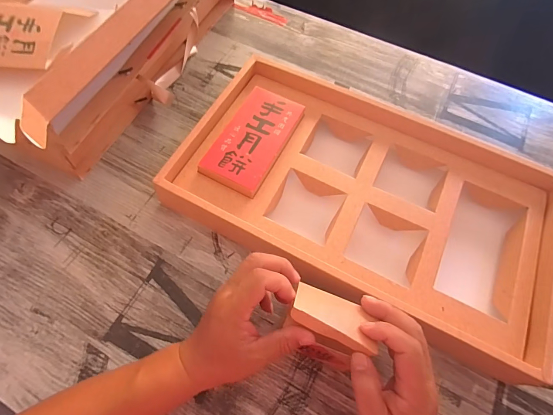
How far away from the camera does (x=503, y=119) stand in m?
0.629

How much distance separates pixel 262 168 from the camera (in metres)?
0.459

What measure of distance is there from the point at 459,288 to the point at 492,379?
0.350ft

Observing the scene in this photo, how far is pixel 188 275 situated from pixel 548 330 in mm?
407

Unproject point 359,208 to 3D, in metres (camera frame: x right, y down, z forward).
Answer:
(0.108, 0.001, 0.468)

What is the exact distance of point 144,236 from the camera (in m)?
0.448

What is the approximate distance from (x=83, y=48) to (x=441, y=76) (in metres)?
0.601

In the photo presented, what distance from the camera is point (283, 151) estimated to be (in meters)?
0.492

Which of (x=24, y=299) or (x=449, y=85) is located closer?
(x=24, y=299)

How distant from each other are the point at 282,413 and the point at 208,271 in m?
0.180

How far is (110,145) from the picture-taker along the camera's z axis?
19.99 inches

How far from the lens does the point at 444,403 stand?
40.3cm

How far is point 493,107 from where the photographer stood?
637mm

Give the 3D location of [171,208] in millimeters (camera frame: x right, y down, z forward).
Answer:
(-149, 2, 469)

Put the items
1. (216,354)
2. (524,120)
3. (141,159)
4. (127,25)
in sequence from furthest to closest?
(524,120) > (141,159) > (127,25) > (216,354)

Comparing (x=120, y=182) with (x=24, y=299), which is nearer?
(x=24, y=299)

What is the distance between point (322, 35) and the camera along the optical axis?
0.682 meters

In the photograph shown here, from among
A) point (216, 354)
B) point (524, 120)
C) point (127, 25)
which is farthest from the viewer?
point (524, 120)

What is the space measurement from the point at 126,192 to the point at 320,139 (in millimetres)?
309

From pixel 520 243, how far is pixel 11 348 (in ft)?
2.090

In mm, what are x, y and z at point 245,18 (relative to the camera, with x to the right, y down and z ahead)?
(-64, -384, 693)

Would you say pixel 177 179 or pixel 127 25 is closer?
pixel 127 25

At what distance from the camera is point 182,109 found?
55.9 cm
